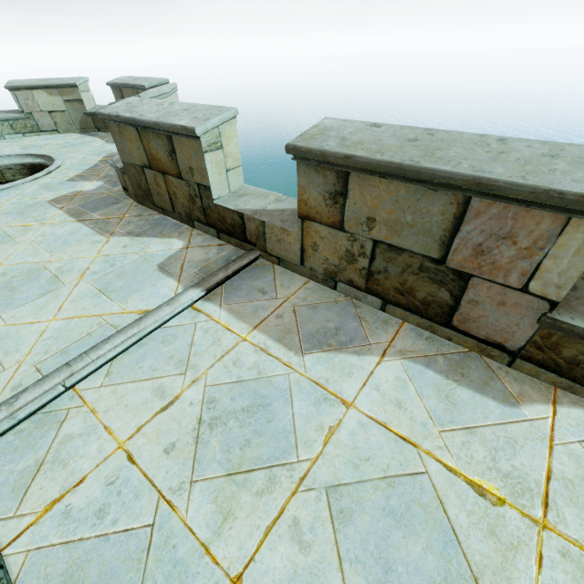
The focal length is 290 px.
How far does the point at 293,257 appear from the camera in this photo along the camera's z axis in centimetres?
345

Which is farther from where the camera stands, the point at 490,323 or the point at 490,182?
the point at 490,323

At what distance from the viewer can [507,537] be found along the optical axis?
1630 mm

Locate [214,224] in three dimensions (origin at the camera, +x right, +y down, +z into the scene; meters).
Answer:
(-1.09, -0.95, 4.13)

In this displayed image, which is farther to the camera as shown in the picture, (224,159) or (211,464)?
(224,159)

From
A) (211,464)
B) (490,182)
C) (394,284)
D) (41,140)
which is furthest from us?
(41,140)

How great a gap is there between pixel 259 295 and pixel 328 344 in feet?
3.30

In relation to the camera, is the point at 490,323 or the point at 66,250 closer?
the point at 490,323

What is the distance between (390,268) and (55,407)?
3.02m

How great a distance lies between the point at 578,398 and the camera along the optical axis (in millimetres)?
2238

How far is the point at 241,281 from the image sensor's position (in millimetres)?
3480

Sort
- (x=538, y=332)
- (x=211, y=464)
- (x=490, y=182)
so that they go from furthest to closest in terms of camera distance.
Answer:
(x=538, y=332) → (x=211, y=464) → (x=490, y=182)

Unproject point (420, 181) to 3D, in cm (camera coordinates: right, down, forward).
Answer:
(93, -81, 212)

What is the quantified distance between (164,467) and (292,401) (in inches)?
38.2

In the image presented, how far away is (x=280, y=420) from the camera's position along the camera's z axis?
218cm

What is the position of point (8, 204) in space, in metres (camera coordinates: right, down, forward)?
(-5.32, -1.64, 5.48)

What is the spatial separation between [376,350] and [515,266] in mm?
1222

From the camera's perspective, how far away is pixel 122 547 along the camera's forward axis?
164 centimetres

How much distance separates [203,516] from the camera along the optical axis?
1.74 metres

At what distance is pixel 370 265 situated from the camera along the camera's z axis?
2801 mm

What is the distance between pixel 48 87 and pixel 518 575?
14406 millimetres

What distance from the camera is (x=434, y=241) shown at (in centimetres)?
229

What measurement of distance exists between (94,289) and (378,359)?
3.27 m
